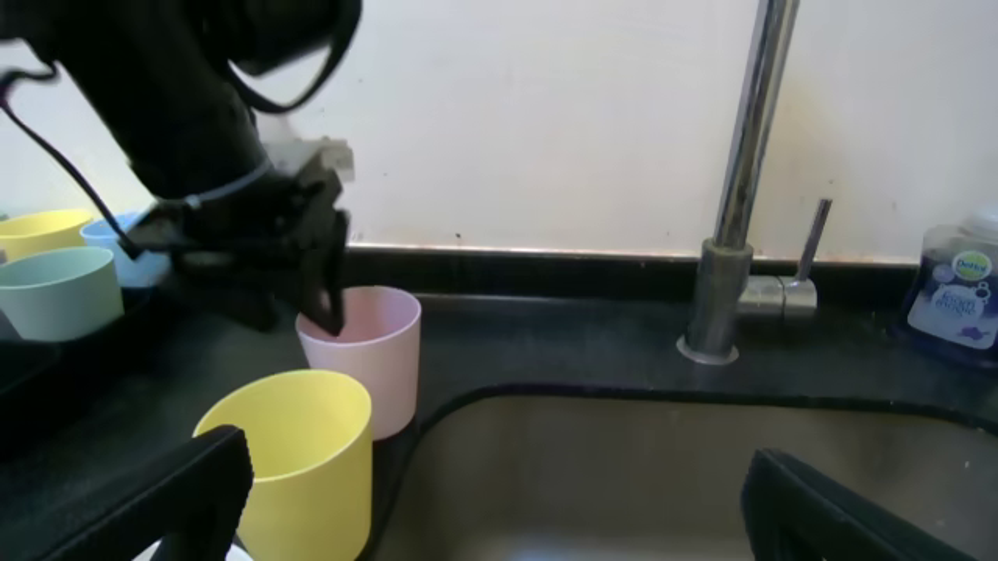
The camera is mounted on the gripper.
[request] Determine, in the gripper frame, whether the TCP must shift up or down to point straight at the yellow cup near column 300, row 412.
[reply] Down.
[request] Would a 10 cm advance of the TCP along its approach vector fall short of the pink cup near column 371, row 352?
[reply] Yep.
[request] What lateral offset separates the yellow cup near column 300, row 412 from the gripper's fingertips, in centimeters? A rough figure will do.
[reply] Left 10 cm.
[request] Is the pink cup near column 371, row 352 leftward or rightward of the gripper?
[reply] Left.
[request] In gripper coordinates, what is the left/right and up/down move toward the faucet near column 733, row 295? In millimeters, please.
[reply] Right 177 mm; down 116 mm.
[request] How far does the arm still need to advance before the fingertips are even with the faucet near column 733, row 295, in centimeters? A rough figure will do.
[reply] 28 cm.
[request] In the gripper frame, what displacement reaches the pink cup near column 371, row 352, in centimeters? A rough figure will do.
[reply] Left 7 cm; down 9 cm; forward 17 cm.
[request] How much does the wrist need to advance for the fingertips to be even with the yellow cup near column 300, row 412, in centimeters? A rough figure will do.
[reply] 13 cm.
